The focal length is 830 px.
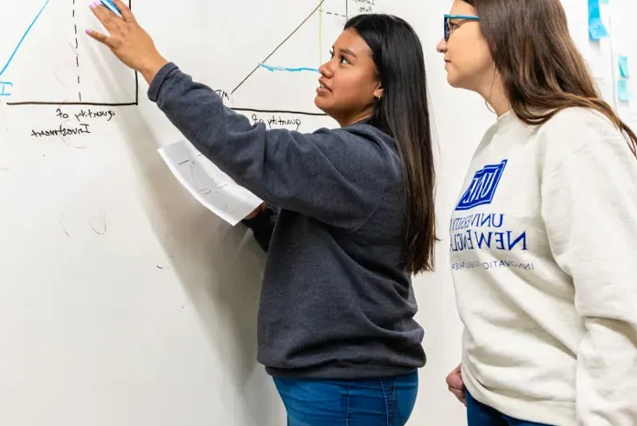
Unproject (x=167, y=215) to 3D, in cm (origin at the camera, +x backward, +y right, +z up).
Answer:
(-159, -29, -1)

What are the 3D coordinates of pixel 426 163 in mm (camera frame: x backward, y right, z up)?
(-1552, 204, 93)

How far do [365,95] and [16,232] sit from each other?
671 mm

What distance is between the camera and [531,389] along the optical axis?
1.17 m

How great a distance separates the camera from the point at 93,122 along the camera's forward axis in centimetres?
147

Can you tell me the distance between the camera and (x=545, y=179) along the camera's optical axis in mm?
1155

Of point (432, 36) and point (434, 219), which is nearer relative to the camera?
point (434, 219)

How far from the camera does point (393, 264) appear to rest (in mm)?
1527

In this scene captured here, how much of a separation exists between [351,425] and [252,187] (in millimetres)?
466

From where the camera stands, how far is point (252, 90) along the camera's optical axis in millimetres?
1738

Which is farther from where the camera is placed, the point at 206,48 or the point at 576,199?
the point at 206,48

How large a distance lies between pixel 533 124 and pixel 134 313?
31.5 inches

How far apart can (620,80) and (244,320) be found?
5.65ft

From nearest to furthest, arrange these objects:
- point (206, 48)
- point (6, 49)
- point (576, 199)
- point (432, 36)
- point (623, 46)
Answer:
point (576, 199), point (6, 49), point (206, 48), point (432, 36), point (623, 46)

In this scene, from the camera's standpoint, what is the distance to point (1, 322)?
4.46 feet

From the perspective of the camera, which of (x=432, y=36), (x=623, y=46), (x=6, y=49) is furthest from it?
(x=623, y=46)

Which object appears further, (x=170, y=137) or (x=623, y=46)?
(x=623, y=46)

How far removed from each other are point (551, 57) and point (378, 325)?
0.57 m

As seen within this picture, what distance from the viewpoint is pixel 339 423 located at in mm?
1463

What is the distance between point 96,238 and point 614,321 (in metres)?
0.88

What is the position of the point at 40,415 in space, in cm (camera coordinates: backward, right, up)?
(-141, -47, -34)

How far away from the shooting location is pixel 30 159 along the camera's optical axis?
1.39 metres

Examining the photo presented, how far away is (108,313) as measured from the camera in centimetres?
150
